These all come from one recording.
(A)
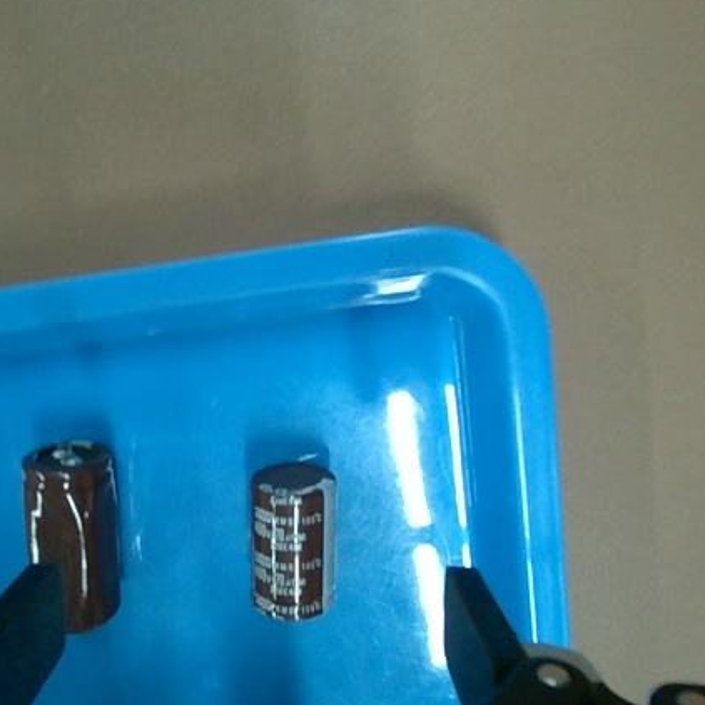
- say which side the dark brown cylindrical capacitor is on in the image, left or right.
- Left
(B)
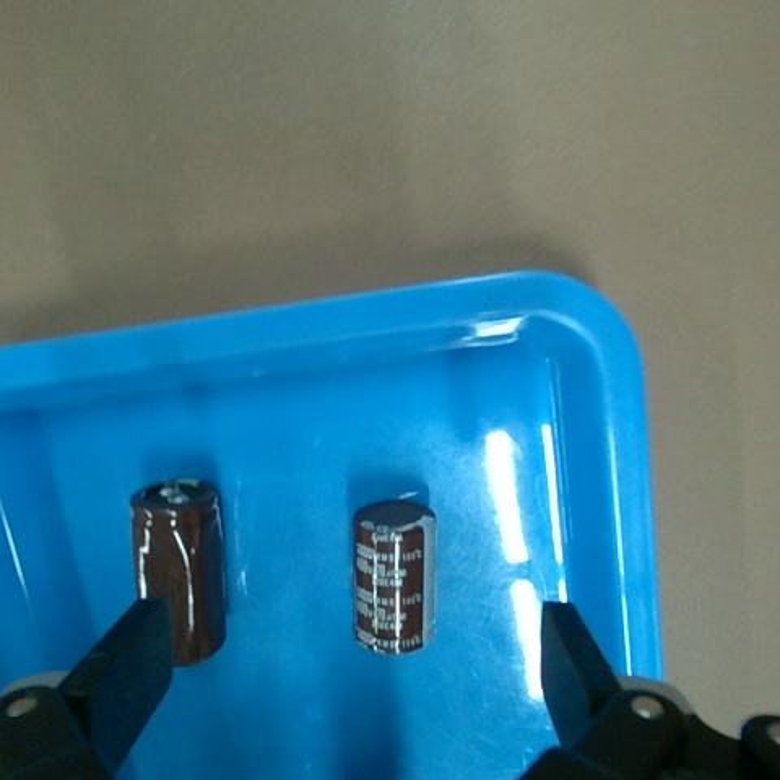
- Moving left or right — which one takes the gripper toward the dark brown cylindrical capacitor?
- Left
